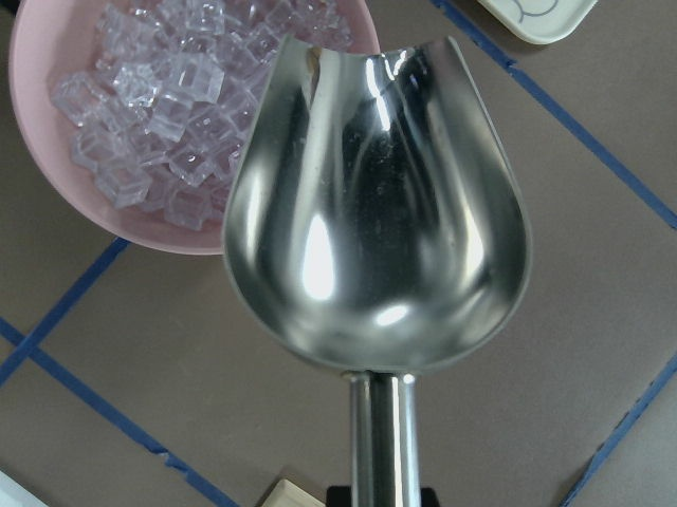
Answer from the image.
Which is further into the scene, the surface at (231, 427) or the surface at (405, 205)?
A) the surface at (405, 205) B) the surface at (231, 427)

B) the surface at (231, 427)

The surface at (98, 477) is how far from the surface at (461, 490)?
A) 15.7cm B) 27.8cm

B) 27.8cm

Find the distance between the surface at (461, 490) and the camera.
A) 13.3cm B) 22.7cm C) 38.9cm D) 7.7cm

C) 38.9cm

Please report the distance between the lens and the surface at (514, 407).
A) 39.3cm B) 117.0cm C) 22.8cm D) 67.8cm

A) 39.3cm

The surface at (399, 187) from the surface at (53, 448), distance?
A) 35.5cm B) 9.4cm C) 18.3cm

A) 35.5cm

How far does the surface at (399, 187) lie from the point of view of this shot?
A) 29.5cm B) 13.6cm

B) 13.6cm

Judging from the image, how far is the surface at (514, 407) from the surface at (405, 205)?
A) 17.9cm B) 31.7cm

B) 31.7cm

